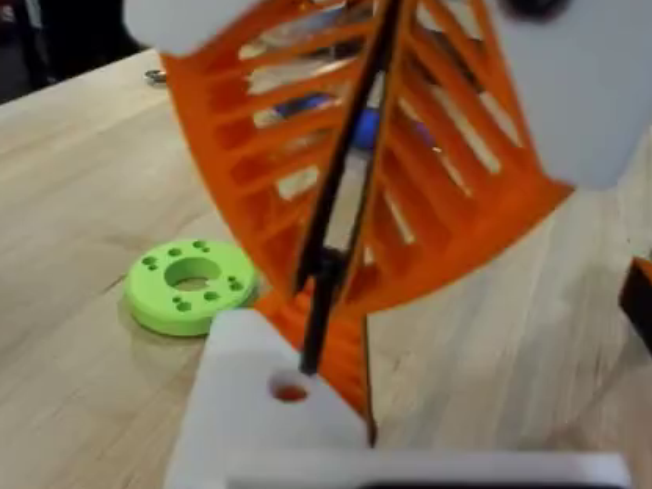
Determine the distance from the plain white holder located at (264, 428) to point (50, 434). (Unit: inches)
9.9in
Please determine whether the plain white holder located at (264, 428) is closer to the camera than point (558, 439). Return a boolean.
true
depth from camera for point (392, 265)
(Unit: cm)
13.9cm
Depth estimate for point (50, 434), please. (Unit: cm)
32.3cm
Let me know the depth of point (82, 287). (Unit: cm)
42.0cm
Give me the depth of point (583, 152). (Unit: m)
0.108m
